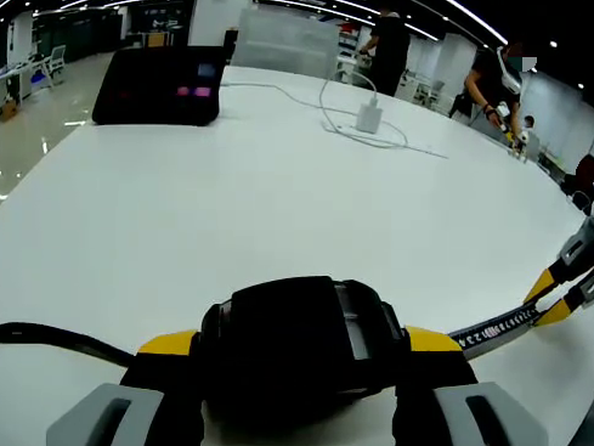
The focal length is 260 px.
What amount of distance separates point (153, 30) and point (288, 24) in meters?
4.480

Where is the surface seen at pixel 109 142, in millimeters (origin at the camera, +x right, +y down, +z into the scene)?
(-278, -115, 292)

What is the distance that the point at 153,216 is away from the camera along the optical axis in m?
0.210

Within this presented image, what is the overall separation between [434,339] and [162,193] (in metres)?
0.255

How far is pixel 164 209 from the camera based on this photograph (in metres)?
0.219

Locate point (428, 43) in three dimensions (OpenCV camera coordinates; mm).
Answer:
(3150, -4342, 4486)

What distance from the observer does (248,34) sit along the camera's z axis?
0.892 meters

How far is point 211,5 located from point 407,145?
165.30 inches

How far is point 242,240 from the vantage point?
213 mm

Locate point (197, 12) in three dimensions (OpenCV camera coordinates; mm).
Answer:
(-1599, -3241, 2773)

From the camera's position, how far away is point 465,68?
398.4cm

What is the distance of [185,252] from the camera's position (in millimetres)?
190

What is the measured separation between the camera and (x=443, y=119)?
99.9 cm

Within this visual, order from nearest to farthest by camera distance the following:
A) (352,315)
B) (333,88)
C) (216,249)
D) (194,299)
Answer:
(352,315)
(194,299)
(216,249)
(333,88)

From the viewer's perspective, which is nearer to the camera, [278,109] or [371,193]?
[371,193]

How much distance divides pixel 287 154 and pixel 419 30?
6.695 meters

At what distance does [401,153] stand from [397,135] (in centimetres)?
11.7

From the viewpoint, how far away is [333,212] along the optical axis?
26.8 centimetres

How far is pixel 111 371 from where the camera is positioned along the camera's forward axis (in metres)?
0.104

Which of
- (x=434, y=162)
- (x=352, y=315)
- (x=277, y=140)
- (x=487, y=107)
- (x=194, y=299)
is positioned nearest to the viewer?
(x=352, y=315)

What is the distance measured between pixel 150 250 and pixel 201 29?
434.7 cm

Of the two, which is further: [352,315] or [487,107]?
[487,107]

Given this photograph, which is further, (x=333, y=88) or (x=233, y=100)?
(x=333, y=88)
